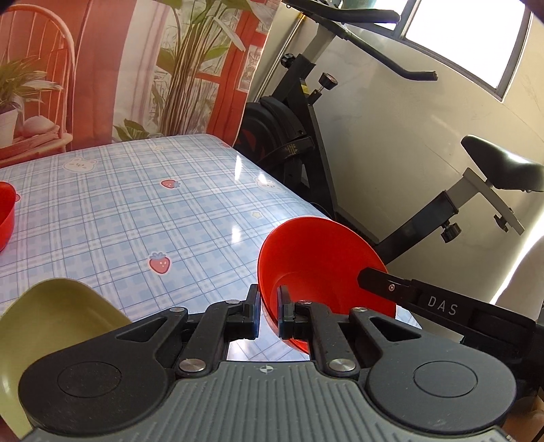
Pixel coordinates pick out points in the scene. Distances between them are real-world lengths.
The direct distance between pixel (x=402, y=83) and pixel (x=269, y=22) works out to 466 millimetres.
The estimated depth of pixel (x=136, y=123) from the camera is 518 millimetres.
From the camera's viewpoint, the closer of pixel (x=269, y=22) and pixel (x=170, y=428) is pixel (x=170, y=428).
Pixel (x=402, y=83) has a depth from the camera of 655 millimetres.
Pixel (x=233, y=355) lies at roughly 208 millimetres from the camera.
